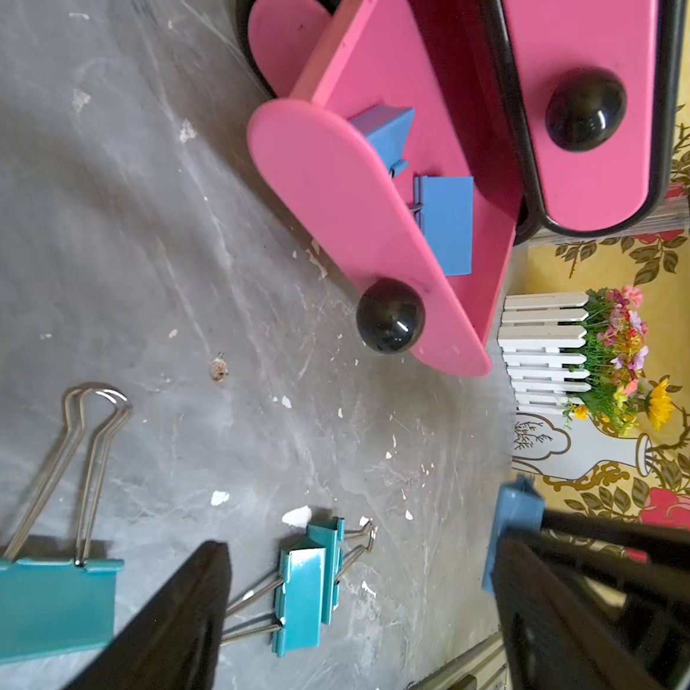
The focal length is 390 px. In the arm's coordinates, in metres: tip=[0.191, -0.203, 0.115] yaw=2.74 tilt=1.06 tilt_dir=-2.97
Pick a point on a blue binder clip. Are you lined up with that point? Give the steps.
Blue binder clip: pixel (10, 609)
Where the gripper would land, going straight down: (124, 481)
Offset right in the picture ≈ -0.039 m
Offset up in the picture ≈ -0.024 m
Picture right, in the arm's axes = (cos(yaw), sin(yaw)) = (cos(2.74), sin(2.74)) = (-0.920, 0.391)
Picture up, in the arm's axes = (-sin(yaw), cos(yaw)) = (-0.391, -0.920)
Move = offset right · picture right + offset up · picture up = -0.039 · (-0.920, 0.391) + (-0.024) · (-0.391, -0.920) = (0.045, 0.007) m
Goal = tip + move = (0.191, -0.203) + (0.045, 0.007) = (0.236, -0.196) m
Distance to move = √(0.045² + 0.007²) = 0.046 m
Lined up (within 0.02 m)? 0.046 ≥ 0.02, so no
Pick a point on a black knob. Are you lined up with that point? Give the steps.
Black knob: pixel (585, 113)
Where the gripper would land, going straight down: (124, 481)
Offset right in the picture ≈ 0.109 m
Offset up in the picture ≈ 0.141 m
Picture right, in the arm's axes = (cos(yaw), sin(yaw)) = (cos(2.74), sin(2.74)) = (-0.920, 0.391)
Picture up, in the arm's axes = (-sin(yaw), cos(yaw)) = (-0.391, -0.920)
Move = offset right · picture right + offset up · picture up = 0.109 · (-0.920, 0.391) + 0.141 · (-0.391, -0.920) = (-0.155, -0.087) m
Goal = tip + move = (0.191, -0.203) + (-0.155, -0.087) = (0.036, -0.290) m
Distance to move = √((-0.155)² + (-0.087)²) = 0.178 m
Lined up (within 0.02 m)? 0.178 ≥ 0.02, so no
